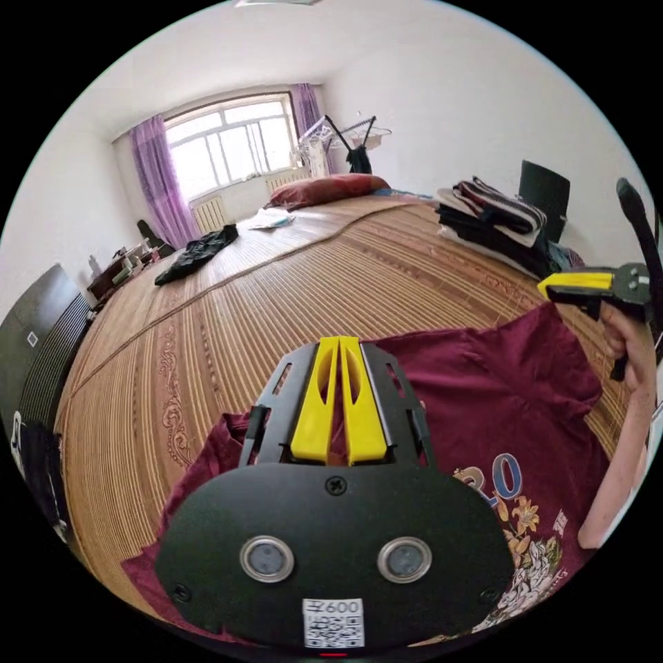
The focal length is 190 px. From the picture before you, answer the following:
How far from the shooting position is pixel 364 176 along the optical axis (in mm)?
1111

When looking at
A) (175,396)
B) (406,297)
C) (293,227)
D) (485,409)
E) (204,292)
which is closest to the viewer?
(485,409)

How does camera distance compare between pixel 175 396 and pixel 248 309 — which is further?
pixel 248 309

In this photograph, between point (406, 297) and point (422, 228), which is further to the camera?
point (422, 228)

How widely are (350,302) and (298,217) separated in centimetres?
75.1

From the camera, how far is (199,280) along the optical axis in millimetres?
575

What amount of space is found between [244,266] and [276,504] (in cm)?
65.8

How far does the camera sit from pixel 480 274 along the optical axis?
14.65 inches

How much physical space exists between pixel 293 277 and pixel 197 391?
344mm

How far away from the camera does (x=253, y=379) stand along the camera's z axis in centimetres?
29.2

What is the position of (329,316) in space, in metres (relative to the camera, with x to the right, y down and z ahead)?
(-0.010, -0.039, 0.369)

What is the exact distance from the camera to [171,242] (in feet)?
8.454

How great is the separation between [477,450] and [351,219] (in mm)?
765

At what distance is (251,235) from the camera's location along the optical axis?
33.87 inches

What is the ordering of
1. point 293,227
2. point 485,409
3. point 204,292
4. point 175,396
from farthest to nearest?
point 293,227 → point 204,292 → point 175,396 → point 485,409

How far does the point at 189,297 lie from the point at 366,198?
1053 millimetres

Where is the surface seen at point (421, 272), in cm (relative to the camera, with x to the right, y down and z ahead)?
(21.3, -15.8, 43.5)

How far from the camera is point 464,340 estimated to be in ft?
0.941

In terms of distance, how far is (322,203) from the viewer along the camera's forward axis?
3.221ft

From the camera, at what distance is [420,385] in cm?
25.4

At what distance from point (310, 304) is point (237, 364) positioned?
0.615ft

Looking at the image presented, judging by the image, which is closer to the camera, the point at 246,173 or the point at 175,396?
the point at 175,396

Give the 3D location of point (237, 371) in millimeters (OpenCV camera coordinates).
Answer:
(-166, 58, 304)
